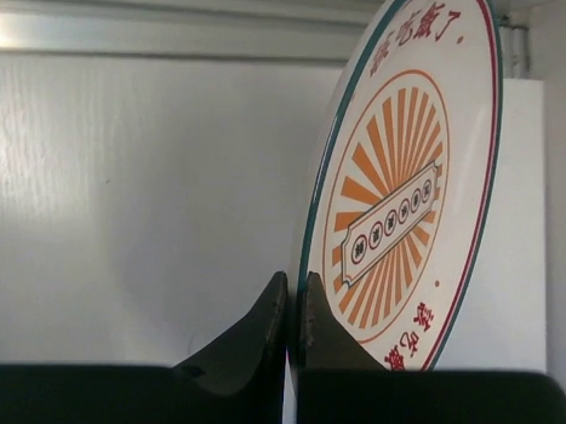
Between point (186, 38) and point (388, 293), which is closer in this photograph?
point (388, 293)

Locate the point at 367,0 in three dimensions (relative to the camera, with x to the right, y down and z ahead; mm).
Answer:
(71, -176, 396)

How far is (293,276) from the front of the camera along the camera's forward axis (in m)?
0.137

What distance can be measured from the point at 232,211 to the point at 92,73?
112mm

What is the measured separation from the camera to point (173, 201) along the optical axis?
29.2cm

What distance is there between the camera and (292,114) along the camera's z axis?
0.339 m

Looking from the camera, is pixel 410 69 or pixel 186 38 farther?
pixel 186 38

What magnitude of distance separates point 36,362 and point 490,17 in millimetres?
273

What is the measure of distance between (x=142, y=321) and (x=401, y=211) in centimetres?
16.7

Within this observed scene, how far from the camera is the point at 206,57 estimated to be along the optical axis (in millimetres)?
310

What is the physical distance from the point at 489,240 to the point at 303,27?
28.5 cm

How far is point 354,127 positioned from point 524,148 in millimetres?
432

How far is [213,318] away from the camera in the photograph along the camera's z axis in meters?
0.305

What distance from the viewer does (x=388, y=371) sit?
3.3 centimetres

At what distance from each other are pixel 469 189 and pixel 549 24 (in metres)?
0.392

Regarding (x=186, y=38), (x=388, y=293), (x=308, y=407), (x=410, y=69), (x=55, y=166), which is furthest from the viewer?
(x=186, y=38)

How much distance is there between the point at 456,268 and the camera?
25.3 centimetres

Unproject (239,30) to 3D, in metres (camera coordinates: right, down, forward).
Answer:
(-0.029, -0.122, 0.327)

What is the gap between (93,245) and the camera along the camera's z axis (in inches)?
10.54

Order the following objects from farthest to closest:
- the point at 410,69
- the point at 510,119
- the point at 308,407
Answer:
the point at 510,119, the point at 410,69, the point at 308,407

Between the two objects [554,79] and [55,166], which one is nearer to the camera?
[55,166]

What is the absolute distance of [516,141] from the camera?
0.503m

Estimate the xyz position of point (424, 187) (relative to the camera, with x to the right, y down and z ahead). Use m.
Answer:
(0.065, -0.011, 0.215)
